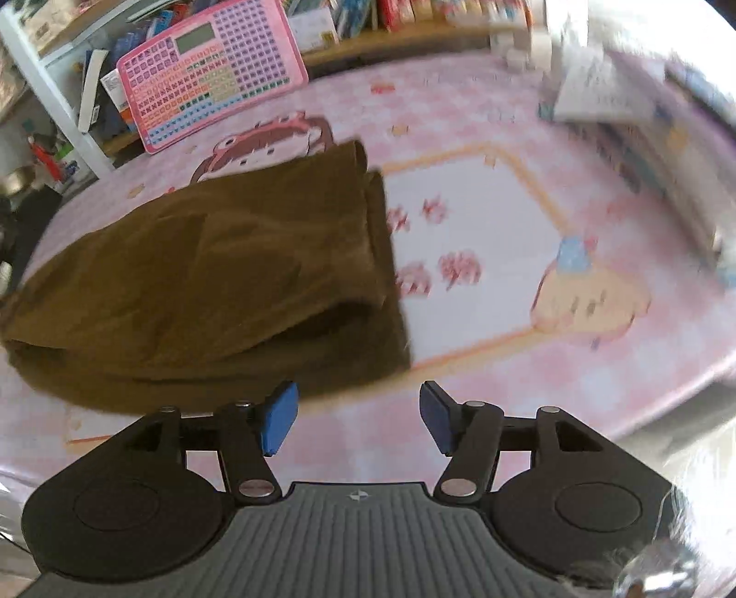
Distance of the spot at pixel (133, 94) from camera < 30 centimeters?
Answer: No
Distance of the spot at pixel (378, 21) from camera < 76 centimeters?
Answer: Yes
Distance of the spot at pixel (515, 413) from camera < 10 centimeters?
Answer: No
Distance of the spot at pixel (368, 354) from camera < 16 centimeters?
Answer: No
Distance of the spot at pixel (482, 96) from camera < 80 centimeters?
Answer: Yes
Distance of the spot at pixel (409, 420) from camera < 40 centimeters?
Answer: Yes
